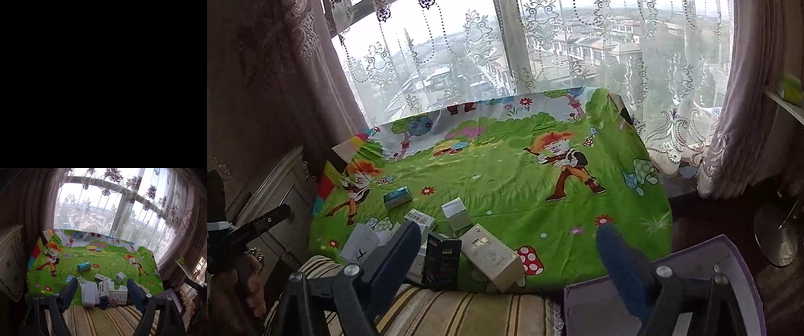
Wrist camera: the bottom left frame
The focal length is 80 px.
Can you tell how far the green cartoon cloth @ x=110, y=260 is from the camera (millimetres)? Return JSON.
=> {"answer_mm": 547}
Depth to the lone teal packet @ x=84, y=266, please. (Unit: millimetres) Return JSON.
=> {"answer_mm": 395}
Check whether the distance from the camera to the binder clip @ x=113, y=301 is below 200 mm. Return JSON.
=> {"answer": false}
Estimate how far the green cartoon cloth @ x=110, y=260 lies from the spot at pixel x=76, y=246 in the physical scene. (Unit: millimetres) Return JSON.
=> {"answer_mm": 279}
